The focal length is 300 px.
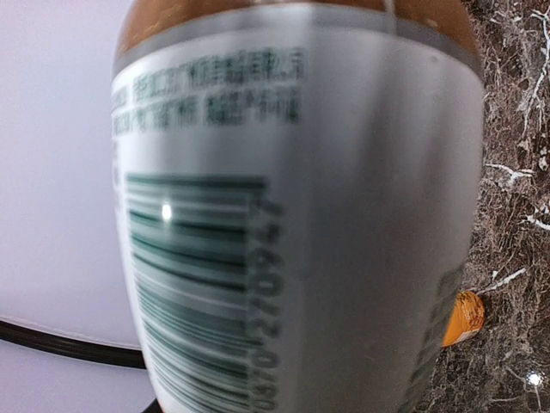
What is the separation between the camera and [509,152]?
280 mm

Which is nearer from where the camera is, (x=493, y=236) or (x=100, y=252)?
(x=493, y=236)

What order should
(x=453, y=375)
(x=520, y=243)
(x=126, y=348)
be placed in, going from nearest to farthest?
(x=520, y=243), (x=453, y=375), (x=126, y=348)

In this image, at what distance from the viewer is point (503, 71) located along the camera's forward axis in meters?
0.29

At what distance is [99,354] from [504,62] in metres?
0.86

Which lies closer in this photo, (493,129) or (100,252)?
(493,129)

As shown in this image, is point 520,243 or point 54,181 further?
point 54,181

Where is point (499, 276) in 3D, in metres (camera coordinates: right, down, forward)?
(0.275, 0.082, 0.267)

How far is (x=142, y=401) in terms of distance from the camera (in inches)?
16.76

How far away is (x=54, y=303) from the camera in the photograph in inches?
18.11

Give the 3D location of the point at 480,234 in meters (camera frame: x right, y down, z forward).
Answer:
(0.269, 0.034, 0.305)

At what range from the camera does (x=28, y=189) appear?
16.20 inches

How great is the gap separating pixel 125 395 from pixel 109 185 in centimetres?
38.8

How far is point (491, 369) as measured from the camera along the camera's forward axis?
23.9 centimetres

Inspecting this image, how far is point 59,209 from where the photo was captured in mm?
441

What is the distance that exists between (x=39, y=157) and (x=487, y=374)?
74.5 cm

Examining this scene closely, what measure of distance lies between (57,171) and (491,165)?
0.68 metres

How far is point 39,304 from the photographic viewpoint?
1.470 ft

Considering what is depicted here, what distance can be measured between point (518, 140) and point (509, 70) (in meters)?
0.11

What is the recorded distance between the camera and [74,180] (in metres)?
0.44

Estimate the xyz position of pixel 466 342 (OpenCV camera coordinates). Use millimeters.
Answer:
(248, 168, 284)

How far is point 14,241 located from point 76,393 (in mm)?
305

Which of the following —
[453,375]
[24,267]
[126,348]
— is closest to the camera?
[453,375]
